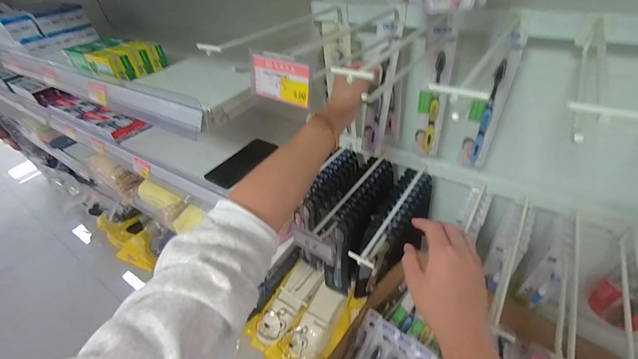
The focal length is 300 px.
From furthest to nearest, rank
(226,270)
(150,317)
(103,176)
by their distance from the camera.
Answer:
(103,176) → (226,270) → (150,317)

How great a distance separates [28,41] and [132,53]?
406mm

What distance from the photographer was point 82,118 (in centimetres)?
83.1

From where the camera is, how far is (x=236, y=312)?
0.821 ft

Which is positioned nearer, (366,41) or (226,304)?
(226,304)

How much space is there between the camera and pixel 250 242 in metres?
0.295

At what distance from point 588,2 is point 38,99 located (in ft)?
4.589

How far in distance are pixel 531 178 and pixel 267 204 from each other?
0.462 metres

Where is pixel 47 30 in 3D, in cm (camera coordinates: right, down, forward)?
(-66.2, -36.3, 72.2)

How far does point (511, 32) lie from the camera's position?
1.263 ft

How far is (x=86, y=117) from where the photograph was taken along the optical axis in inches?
31.81

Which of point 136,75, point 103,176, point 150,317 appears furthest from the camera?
point 103,176

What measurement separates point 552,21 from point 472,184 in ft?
0.929

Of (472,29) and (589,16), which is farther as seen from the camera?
(472,29)

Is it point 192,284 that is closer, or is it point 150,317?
point 150,317

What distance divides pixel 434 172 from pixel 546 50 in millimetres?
260

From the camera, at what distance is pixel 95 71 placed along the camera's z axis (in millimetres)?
537

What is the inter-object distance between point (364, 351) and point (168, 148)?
0.752 meters

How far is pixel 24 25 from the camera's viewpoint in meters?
0.664

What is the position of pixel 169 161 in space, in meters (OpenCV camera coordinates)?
(-0.459, -0.055, 0.908)

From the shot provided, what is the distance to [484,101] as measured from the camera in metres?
0.453

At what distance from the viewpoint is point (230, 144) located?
1024 millimetres

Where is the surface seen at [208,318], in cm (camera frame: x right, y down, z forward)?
(-9.0, 11.3, 24.1)
